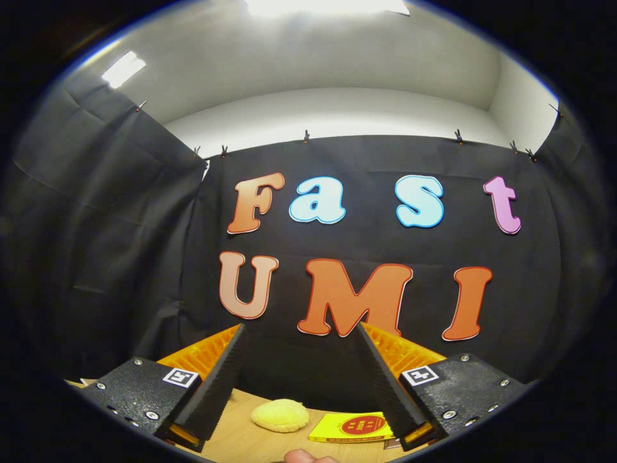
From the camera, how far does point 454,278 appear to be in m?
0.598

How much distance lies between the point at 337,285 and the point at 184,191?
1.115 meters

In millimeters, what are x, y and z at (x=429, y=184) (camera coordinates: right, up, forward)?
(501, 227, 760)

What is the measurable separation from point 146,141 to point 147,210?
472 millimetres

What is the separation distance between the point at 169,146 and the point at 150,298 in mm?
1038

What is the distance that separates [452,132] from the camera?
0.897 metres

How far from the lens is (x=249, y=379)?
674mm

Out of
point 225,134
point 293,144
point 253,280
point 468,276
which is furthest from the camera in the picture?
point 225,134

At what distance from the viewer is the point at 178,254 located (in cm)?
100.5

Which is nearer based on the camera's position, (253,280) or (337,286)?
(337,286)

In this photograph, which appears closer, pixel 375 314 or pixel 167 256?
pixel 375 314

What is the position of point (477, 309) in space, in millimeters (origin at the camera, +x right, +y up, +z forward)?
(607, -309, 521)

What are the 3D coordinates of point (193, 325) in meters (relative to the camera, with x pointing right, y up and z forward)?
(-0.597, -0.557, 0.877)

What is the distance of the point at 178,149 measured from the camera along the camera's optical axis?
110.9cm

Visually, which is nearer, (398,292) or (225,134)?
(398,292)

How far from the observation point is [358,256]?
2.443ft

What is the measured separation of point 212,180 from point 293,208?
692 mm

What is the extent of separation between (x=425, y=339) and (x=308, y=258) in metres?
0.565

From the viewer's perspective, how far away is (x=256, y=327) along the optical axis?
75.9cm

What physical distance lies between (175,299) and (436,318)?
1192 millimetres

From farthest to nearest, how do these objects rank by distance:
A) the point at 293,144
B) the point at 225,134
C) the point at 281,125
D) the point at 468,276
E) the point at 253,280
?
the point at 225,134, the point at 281,125, the point at 293,144, the point at 253,280, the point at 468,276

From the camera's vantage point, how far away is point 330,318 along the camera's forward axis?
68.4cm

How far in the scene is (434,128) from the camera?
3.104 ft
